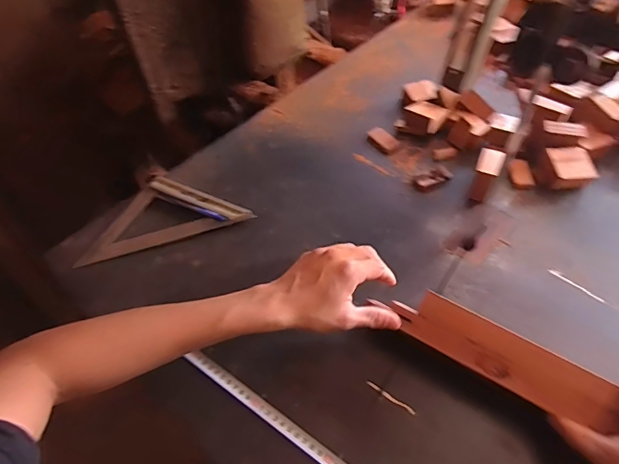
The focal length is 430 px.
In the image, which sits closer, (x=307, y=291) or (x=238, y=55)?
(x=307, y=291)

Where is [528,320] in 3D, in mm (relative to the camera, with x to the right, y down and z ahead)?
(271, 109, 537)

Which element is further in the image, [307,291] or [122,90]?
[122,90]

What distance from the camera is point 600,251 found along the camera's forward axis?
1.945 ft

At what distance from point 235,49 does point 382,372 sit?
81.4cm

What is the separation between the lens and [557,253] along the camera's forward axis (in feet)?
1.944

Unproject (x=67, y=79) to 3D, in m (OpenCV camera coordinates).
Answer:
(-0.695, -0.439, 1.241)

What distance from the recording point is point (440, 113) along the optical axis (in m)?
0.735

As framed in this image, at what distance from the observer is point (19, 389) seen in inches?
13.68

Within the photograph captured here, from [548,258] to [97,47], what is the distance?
49.28 inches

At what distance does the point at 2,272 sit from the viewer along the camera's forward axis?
128.1cm

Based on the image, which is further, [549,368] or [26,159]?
[26,159]

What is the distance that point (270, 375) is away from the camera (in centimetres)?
50.0

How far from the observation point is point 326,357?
1.650 ft

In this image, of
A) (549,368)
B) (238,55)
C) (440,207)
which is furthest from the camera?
(238,55)

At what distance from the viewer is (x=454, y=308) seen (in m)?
0.478

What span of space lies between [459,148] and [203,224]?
0.433 metres

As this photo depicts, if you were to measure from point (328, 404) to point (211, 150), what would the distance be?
46.2 cm

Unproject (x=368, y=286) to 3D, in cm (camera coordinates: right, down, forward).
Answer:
(7.4, 6.8, 54.1)

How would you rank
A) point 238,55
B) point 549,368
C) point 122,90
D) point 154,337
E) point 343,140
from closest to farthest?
point 154,337 → point 549,368 → point 343,140 → point 238,55 → point 122,90

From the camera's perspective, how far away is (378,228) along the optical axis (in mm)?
620

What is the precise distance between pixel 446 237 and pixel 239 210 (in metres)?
0.306

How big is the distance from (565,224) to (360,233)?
29.6 centimetres
